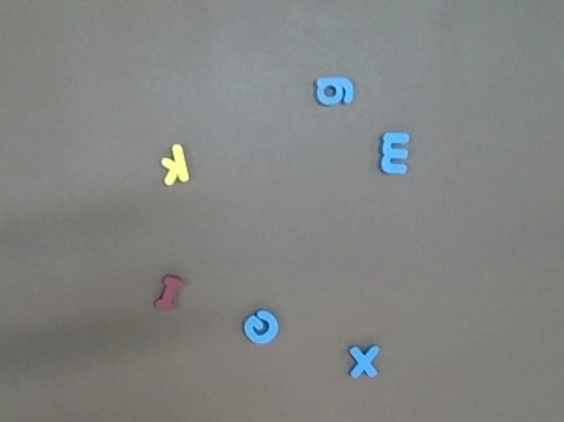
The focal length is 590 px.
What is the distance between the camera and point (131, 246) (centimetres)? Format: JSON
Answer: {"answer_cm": 54}
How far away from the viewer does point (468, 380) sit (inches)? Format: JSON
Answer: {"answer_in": 24}
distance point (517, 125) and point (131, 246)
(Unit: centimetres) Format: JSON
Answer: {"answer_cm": 38}
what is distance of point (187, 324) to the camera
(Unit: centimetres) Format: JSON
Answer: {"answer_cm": 56}
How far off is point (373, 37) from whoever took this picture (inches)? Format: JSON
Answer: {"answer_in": 22}
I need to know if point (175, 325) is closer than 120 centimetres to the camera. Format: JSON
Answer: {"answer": true}
